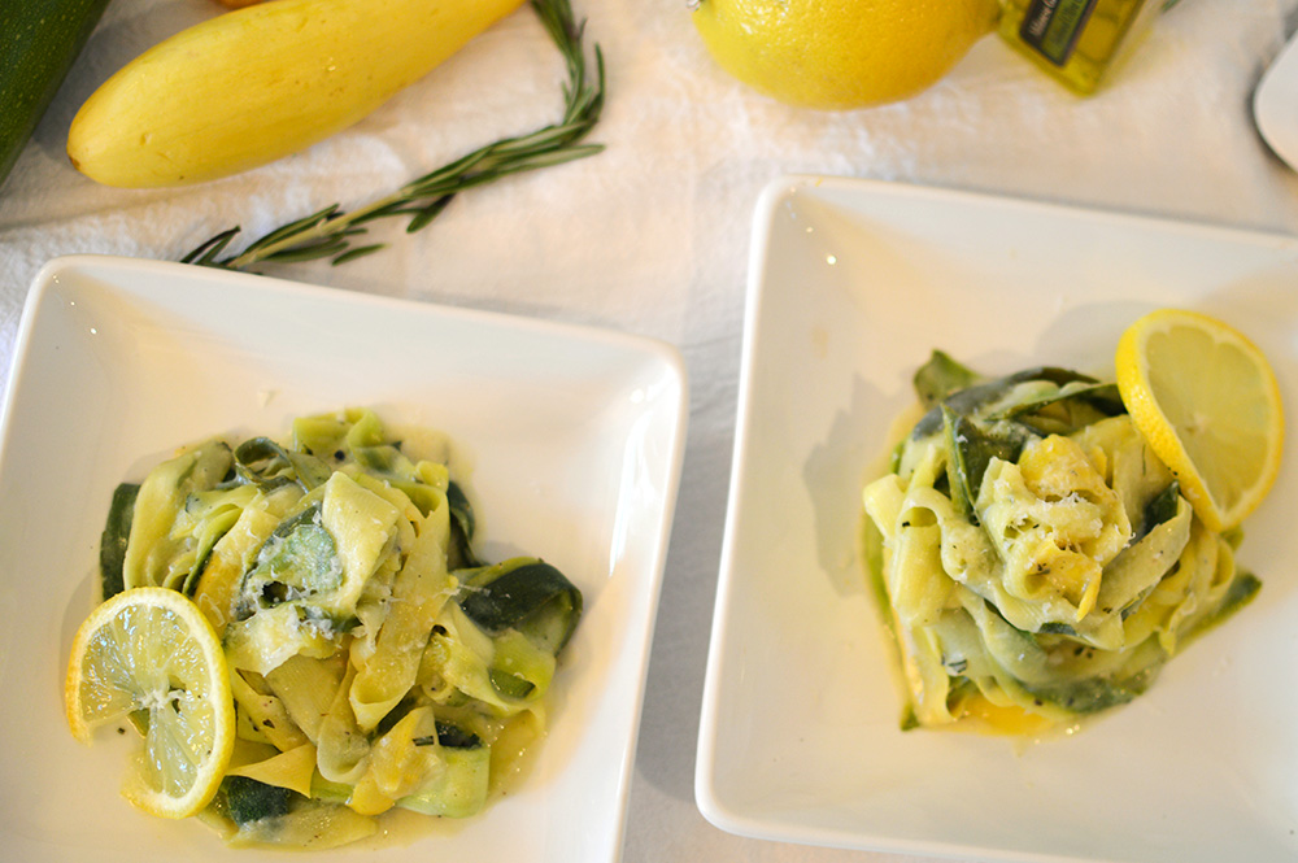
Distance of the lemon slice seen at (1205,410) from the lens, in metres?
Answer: Maybe 0.327 m.
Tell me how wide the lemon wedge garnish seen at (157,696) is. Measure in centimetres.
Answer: Approximately 5.5 cm.
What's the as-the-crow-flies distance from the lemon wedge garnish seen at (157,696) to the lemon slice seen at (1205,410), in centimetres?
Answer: 27.5 cm or so.
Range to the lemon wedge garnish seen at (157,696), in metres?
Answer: Close to 0.300 m.
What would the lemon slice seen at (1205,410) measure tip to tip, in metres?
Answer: 0.058 m or so.
